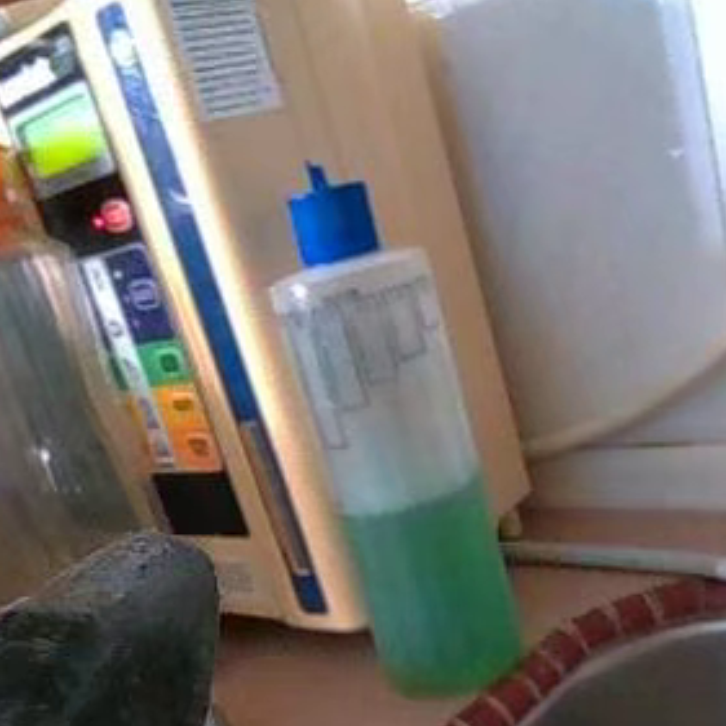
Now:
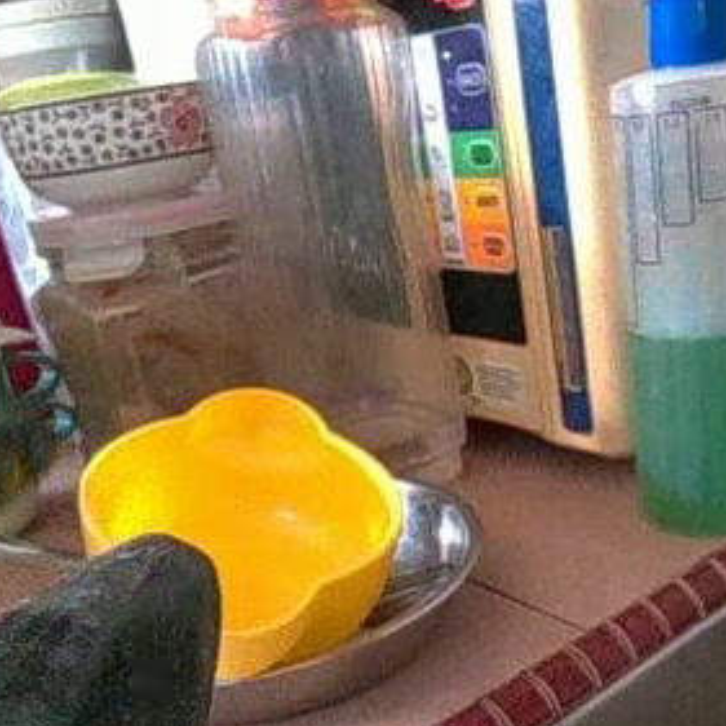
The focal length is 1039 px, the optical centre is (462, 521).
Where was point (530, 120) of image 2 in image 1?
[206, 326]
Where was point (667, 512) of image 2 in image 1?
[408, 680]
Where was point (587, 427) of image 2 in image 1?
[323, 607]
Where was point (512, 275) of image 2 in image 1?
[222, 472]
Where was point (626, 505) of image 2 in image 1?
[369, 679]
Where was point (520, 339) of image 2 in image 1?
[242, 532]
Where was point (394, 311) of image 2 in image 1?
[111, 525]
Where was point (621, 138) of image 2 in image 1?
[286, 335]
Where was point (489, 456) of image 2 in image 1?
[241, 648]
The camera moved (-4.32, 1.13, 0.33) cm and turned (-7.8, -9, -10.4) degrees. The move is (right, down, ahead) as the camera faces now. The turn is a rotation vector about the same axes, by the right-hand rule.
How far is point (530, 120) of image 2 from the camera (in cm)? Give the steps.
Match in image 1: (206, 326)
Lens distortion: small
With the camera's turn undone = (206, 326) rotated by (7.8, 9, 10.4) degrees = (420, 152)
Parallax in x = 420 − 530 = -110 px
Pixels from centre = 420 − 462 = -42 px
Depth = (focal length × move right − pixels from centre × move ahead) / parallax = (1039 × (-4.32) − (-42) × 0.33) / (-110) = (-4488.48 − (-13.86)) / (-110) = -4474.62 / (-110) = 40.7 cm
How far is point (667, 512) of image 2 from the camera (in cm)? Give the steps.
Match in image 1: (408, 680)
Lens distortion: small
With the camera's turn undone = (408, 680) rotated by (7.8, 9, 10.4) degrees = (556, 541)
Parallax in x = 556 − 667 = -111 px
Pixels from centre = 556 − 462 = 94 px
Depth = (focal length × move right − pixels from centre × move ahead) / parallax = (1039 × (-4.32) − 94 × 0.33) / (-111) = (-4488.48 − 31.02) / (-111) = -4519.5 / (-111) = 40.7 cm
